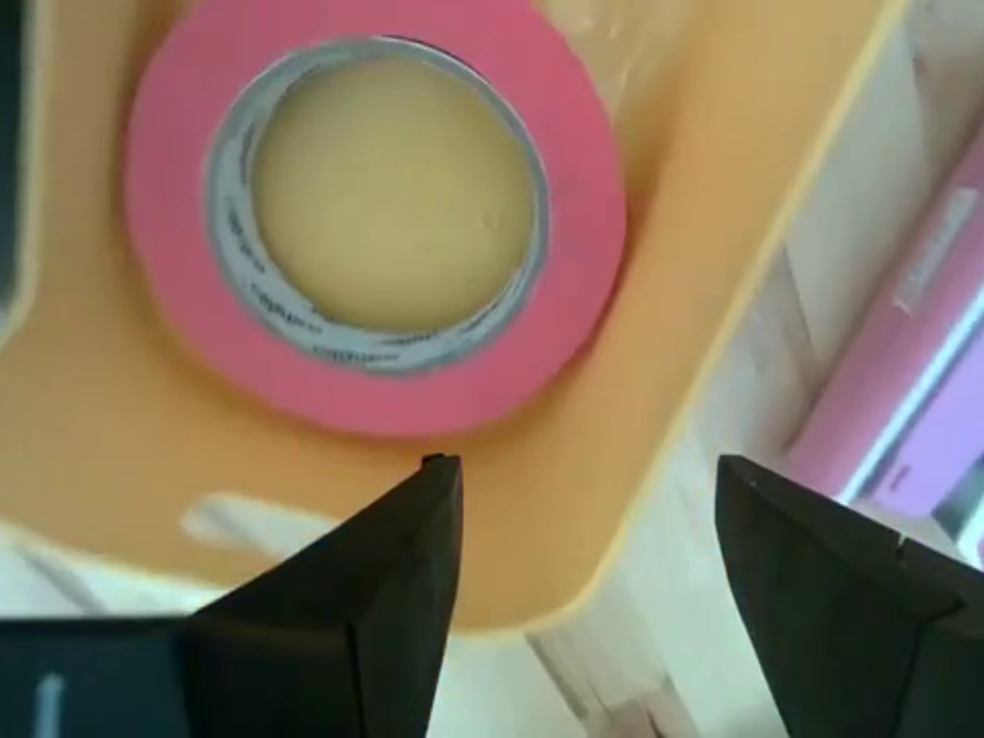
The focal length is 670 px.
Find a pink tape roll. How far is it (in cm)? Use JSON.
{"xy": [372, 382], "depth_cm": 17.2}
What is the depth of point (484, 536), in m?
0.161
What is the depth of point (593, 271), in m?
0.158
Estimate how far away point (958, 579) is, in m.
0.065
